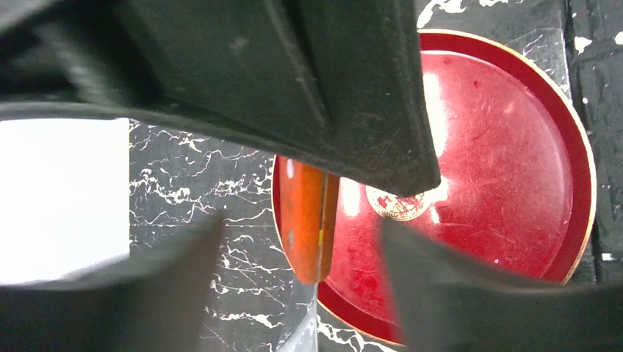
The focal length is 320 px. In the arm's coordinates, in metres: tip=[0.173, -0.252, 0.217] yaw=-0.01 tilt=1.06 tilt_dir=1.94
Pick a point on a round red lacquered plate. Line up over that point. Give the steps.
Round red lacquered plate: at (509, 208)
Spot straight below the gripper: (414, 207)
Error right in the picture ~ 0.081 m
Error up in the picture ~ 0.000 m
Picture right, in the arm's axes = (cos(yaw), sin(yaw)) = (cos(-0.01), sin(-0.01)) = (1.000, -0.010)
Picture up, in the arm's axes = (-sin(yaw), cos(yaw)) = (0.010, 1.000)
Move = error right * picture right + error up * picture up = 0.081 * (1.000, -0.010) + 0.000 * (0.010, 1.000) = (0.081, -0.001) m
New position = tip + move = (0.173, -0.252) + (0.081, -0.001) = (0.254, -0.253) m
Distance to move = sqrt(0.081**2 + (-0.001)**2) = 0.081 m
Lined up to begin with (within 0.02 m)? 0.081 >= 0.02, so no
